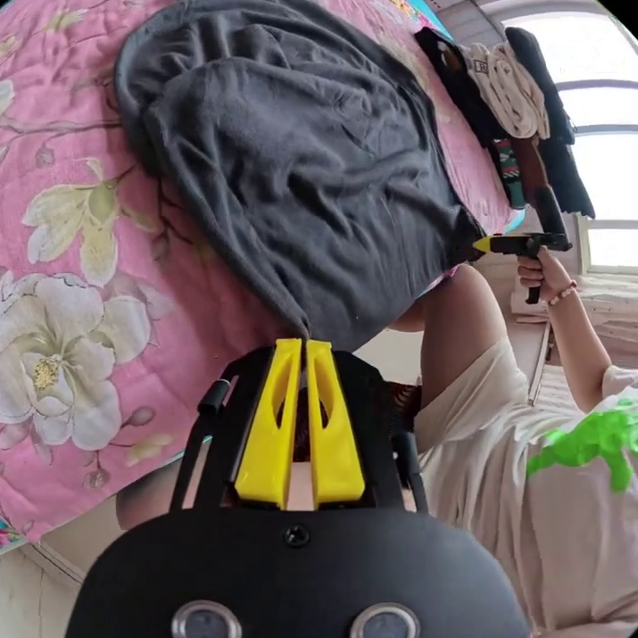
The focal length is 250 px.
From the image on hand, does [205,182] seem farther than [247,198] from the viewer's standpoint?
No

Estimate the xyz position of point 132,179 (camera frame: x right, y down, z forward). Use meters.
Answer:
(-0.110, -0.087, 0.113)

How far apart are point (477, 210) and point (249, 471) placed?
0.613 m

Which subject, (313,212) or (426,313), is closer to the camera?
(313,212)

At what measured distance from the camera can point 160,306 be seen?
13.3cm

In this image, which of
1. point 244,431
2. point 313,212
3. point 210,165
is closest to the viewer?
point 244,431

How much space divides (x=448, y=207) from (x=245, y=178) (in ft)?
1.088

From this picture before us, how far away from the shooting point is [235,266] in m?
0.151

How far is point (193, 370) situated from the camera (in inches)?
5.90

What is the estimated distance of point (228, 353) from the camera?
0.547ft

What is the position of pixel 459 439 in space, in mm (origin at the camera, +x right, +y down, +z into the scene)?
(210, 172, 309)

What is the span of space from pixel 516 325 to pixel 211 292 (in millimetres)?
1811

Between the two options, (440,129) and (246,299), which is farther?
(440,129)

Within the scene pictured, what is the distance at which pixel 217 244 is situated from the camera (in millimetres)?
143

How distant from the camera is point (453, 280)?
0.487 meters

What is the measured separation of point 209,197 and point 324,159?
11.5 cm

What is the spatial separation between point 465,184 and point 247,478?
580mm

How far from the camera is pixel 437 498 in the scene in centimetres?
24.2

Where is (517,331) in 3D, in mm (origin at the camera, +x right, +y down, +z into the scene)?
(1275, 56, 1317)

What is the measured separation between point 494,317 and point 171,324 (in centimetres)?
52.5

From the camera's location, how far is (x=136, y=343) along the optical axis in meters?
0.123

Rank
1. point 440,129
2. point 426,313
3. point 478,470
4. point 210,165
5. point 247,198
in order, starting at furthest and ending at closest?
1. point 426,313
2. point 440,129
3. point 478,470
4. point 247,198
5. point 210,165

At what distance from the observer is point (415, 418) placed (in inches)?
16.48
